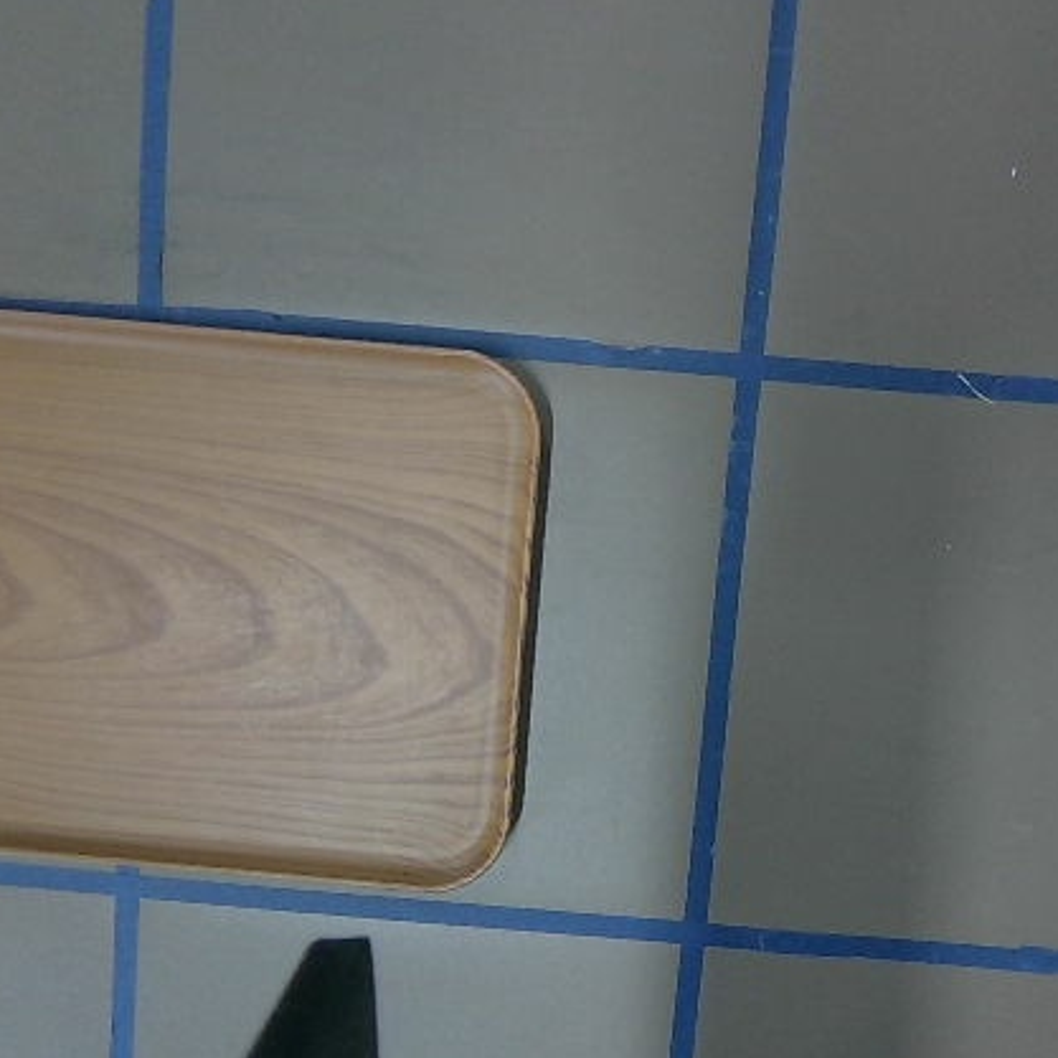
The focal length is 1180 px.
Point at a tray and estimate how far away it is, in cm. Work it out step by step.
Pixel: (171, 592)
Edge pixels: (142, 864), (189, 328)
Size in the image = sqrt((189 - 142)**2 + (864 - 328)**2) = 538 px
Actual size ~ 22.7 cm
Depth = focal length * actual size / size in the image = 1180 * 22.7 / 538 = 49.8 cm
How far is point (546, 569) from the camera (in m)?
0.485
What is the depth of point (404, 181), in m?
0.468
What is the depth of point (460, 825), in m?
0.496
